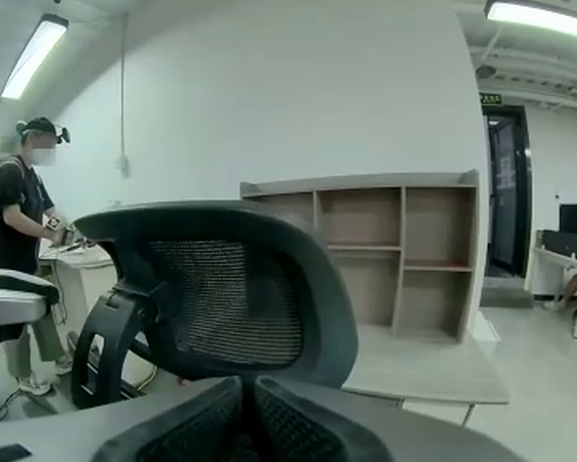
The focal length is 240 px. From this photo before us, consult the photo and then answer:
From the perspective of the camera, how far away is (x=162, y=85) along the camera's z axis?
4.174ft

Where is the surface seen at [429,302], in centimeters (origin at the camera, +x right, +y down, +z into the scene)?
(57.3, 27.2, 90.2)

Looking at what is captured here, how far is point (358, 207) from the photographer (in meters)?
0.956

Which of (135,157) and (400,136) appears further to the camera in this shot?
(135,157)

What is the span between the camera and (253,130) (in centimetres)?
111.4

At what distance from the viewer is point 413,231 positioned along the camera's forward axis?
89.2 cm

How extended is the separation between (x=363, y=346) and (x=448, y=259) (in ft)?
1.499

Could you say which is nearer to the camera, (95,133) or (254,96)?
(254,96)

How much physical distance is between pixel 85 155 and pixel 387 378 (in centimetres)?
250.1

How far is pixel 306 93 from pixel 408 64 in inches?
17.45

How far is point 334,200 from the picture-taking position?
981 millimetres

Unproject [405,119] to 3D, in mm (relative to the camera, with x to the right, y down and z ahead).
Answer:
(466, -443, 908)

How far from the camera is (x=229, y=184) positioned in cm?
117.7

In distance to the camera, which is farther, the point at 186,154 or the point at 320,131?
the point at 186,154

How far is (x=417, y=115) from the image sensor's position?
892 mm

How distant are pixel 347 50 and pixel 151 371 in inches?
76.15

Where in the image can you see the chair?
(224, 290)

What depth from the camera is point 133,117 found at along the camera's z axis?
137.1cm
